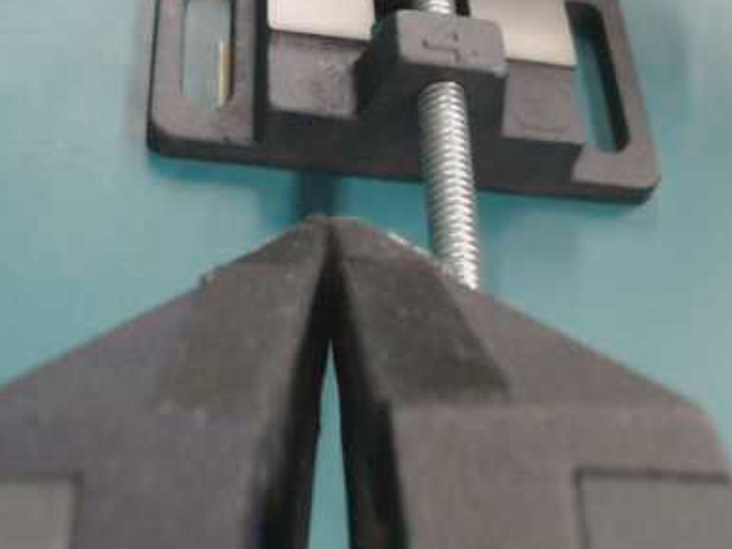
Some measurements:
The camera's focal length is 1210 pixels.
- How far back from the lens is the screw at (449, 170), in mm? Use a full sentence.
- In camera coordinates, the screw at (449, 170) has a depth of 322 millimeters.
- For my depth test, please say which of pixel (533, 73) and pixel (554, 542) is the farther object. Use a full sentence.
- Of the pair pixel (533, 73) and pixel (554, 542), the one farther out is pixel (533, 73).
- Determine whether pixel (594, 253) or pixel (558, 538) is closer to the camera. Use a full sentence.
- Depth-wise, of pixel (594, 253) and pixel (558, 538), the nearer is pixel (558, 538).
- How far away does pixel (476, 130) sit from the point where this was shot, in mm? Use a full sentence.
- Looking through the camera, pixel (476, 130) is about 361 millimeters away.
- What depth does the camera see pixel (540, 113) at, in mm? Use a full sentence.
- Pixel (540, 113) sits 377 millimeters from the camera.
